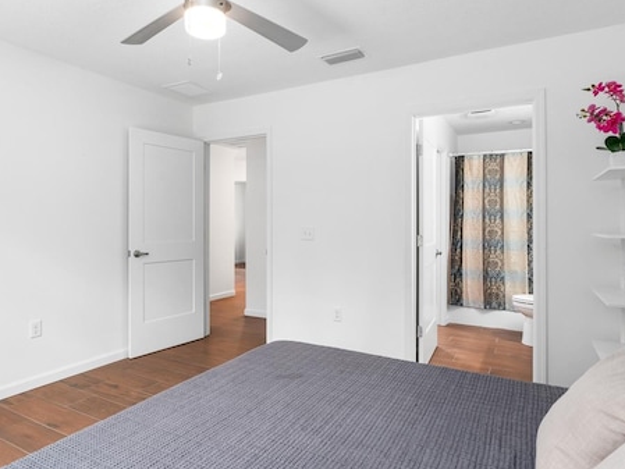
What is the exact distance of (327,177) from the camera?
3626 mm

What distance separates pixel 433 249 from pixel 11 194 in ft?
11.5

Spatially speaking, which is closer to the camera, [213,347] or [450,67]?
[450,67]

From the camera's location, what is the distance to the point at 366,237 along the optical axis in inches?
136

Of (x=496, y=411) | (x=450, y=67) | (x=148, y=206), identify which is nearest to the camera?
(x=496, y=411)

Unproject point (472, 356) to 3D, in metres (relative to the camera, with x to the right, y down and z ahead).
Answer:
(1.43, 1.10, 3.84)

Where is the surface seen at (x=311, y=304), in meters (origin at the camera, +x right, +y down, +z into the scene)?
(-0.02, 0.61, 3.72)

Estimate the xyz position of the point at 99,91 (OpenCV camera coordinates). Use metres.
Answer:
(-1.77, -1.19, 3.43)

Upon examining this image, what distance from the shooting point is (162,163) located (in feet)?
12.8

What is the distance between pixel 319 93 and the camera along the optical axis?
3659 millimetres

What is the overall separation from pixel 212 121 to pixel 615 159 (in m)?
3.40

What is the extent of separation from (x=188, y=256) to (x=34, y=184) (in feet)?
5.03

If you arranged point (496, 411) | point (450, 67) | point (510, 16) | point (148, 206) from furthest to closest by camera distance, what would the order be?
1. point (148, 206)
2. point (450, 67)
3. point (510, 16)
4. point (496, 411)

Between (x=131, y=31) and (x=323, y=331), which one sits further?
(x=323, y=331)

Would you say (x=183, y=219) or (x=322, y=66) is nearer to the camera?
(x=322, y=66)

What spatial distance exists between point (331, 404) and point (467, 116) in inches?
153

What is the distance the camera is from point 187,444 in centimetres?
119

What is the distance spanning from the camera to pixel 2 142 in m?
2.80

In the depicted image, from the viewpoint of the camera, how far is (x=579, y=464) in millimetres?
970

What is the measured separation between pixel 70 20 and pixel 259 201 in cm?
328

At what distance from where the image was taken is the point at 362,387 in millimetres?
1675

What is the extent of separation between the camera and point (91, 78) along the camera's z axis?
3.36 meters

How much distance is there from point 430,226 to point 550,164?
1255mm
